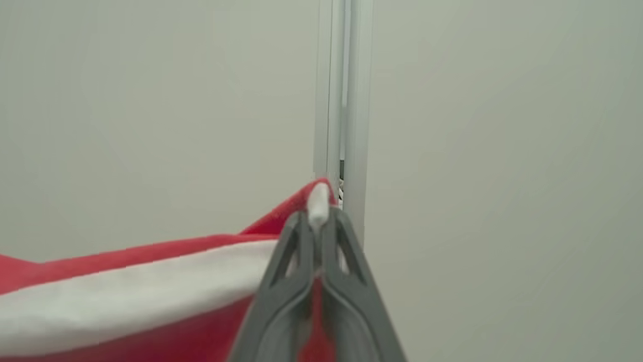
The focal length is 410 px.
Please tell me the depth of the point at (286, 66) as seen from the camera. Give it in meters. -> 0.61
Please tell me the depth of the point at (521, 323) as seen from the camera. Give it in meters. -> 0.54
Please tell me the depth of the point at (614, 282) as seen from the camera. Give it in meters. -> 0.51
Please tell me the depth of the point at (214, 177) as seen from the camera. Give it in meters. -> 0.63
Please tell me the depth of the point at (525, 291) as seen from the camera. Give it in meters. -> 0.54
